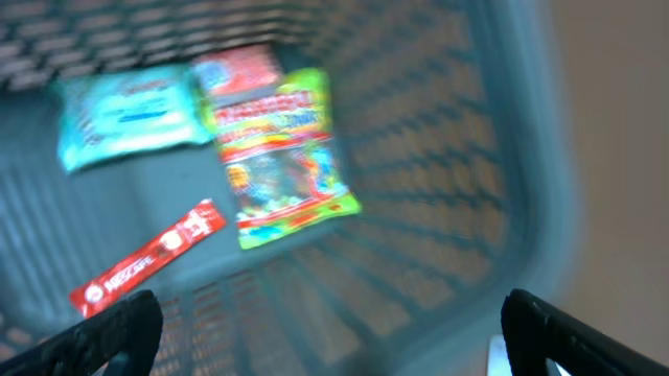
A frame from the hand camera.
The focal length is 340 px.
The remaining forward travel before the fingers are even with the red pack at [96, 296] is seventeen centimetres.
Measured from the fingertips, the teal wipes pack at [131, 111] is thirty-two centimetres away.
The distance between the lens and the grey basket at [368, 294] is twenty-four centimetres.
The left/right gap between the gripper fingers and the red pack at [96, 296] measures twenty-three centimetres to the left.
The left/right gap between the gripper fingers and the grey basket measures two centimetres to the right.
